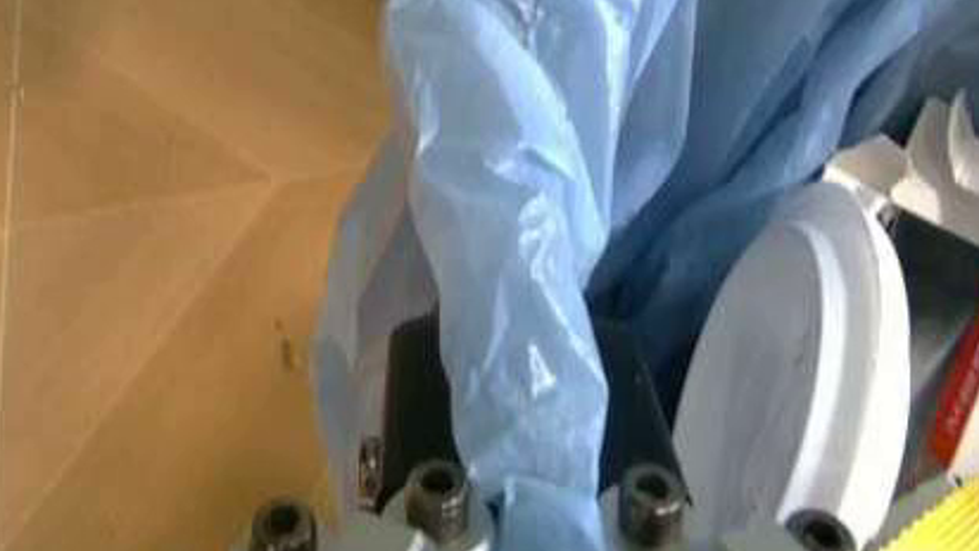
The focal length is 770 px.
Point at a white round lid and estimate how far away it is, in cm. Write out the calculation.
Pixel: (799, 381)
Edges: (696, 351), (909, 371)
Size in pixels = √((909 - 696)² + (371 - 351)²) = 214 px
Actual size ≈ 4.5 cm
Depth = focal length · actual size / size in pixels = 770 · 4.5 / 214 = 16.2 cm
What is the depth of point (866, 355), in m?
0.143
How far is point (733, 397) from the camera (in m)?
0.168
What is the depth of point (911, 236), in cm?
17.8
